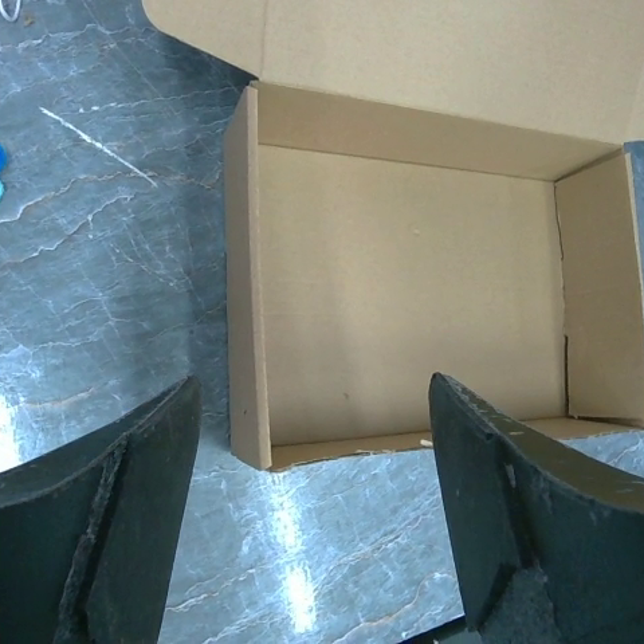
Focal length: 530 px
Looking down from my wrist, is the corrugated brown paper box at (430, 204) off to my left? (yes/no)
Answer: No
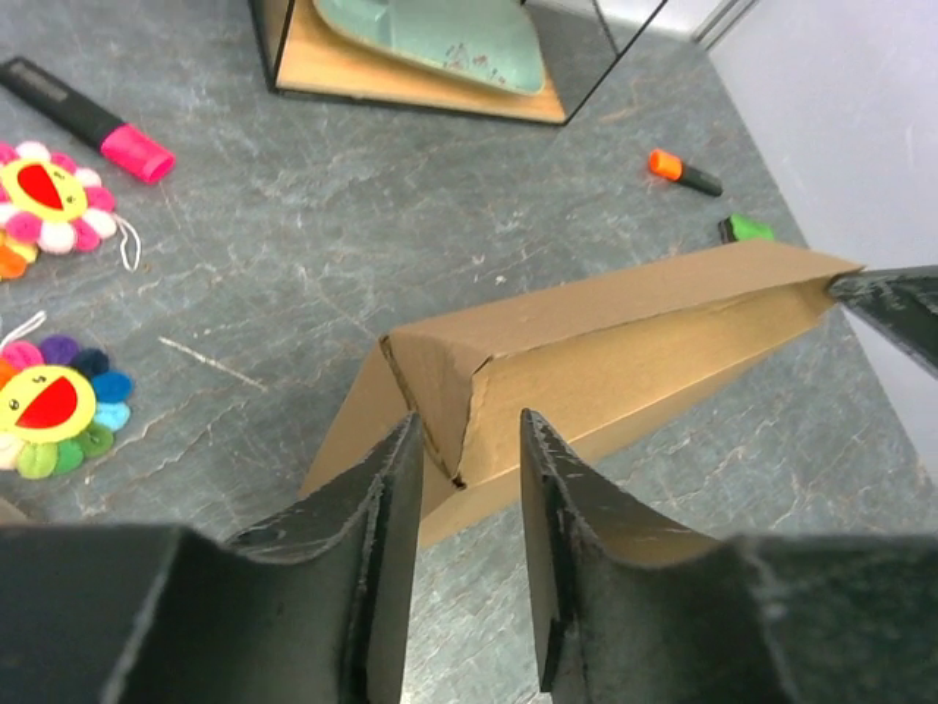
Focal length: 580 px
Looking down from my wrist, is the cardboard at (613, 352) off to my left? (yes/no)
Answer: No
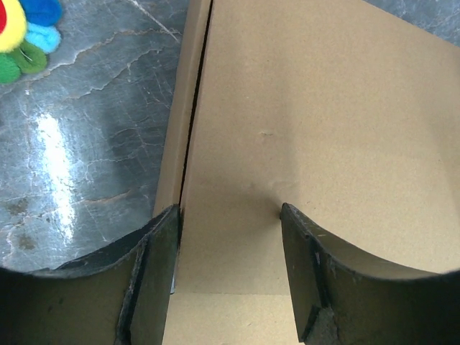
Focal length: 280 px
Looking down from my wrist, is the cardboard at (328, 104) off to my left? (yes/no)
Answer: No
